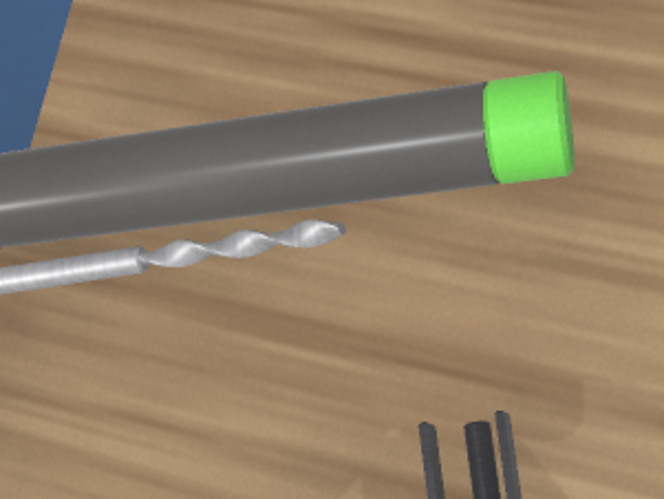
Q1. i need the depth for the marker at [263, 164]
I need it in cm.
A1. 20.4

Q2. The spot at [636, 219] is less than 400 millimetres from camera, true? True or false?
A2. True

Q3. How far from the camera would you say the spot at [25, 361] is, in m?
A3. 0.231

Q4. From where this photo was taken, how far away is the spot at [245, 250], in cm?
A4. 21.7

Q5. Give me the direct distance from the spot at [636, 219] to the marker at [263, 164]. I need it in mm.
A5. 68

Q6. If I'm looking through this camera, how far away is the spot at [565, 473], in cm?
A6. 19.2

